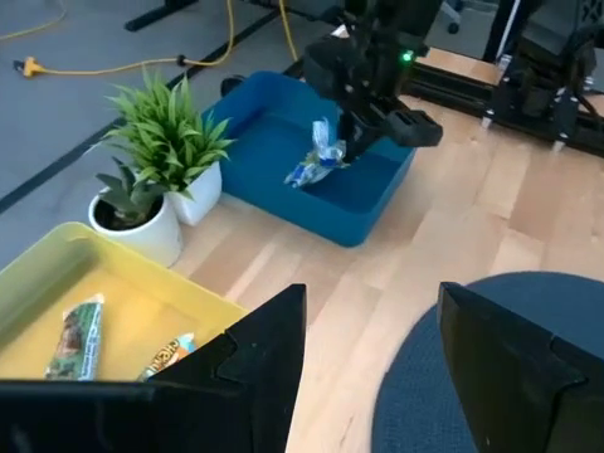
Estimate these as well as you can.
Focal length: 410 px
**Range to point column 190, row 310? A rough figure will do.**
40 centimeters

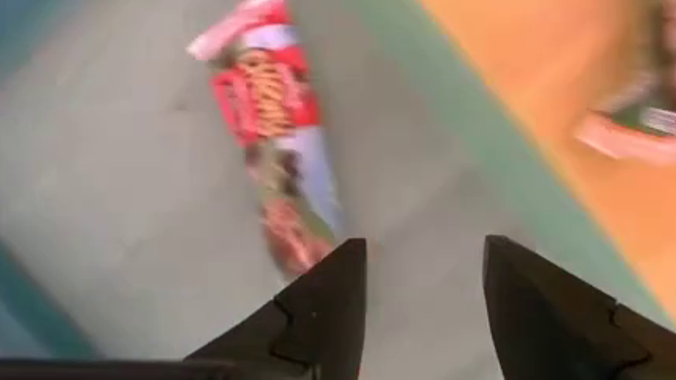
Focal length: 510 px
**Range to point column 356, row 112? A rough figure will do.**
21 centimeters

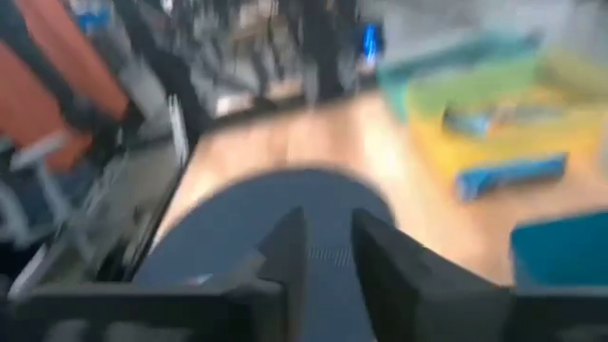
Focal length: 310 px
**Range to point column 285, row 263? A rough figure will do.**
6 centimeters

